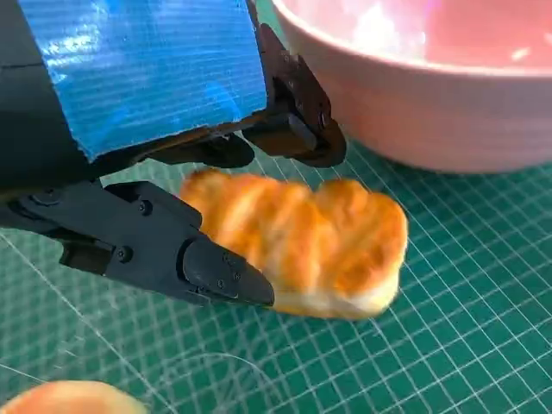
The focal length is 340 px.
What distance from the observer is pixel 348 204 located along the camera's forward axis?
0.477ft

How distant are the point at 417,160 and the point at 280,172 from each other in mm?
85

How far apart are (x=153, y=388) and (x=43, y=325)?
74 mm

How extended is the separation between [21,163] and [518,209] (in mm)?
209

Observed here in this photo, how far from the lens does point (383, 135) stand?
0.151 m

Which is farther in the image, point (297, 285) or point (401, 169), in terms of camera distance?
point (401, 169)

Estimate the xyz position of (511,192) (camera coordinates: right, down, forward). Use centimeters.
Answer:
(12.9, -0.9, 18.2)

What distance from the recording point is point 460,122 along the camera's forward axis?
0.121m

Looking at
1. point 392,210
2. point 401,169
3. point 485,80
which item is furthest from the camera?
point 401,169

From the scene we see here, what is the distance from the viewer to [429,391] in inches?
5.35

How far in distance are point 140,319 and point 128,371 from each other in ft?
0.079

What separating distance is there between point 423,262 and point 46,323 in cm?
19.8

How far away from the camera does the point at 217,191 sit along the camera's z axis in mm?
149

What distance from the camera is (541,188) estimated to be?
0.181m

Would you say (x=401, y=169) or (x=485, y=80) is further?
(x=401, y=169)

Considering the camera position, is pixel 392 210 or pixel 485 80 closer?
pixel 485 80

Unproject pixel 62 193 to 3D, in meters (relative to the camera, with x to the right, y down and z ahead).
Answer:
(-0.043, -0.003, 0.067)

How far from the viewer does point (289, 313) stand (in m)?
0.162

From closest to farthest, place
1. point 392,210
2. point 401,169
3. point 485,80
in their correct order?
point 485,80 < point 392,210 < point 401,169

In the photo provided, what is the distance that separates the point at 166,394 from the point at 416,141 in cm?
15.5

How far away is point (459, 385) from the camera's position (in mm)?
135

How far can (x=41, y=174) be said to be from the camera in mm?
54

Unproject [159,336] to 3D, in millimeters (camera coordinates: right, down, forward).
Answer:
(-57, 62, 165)
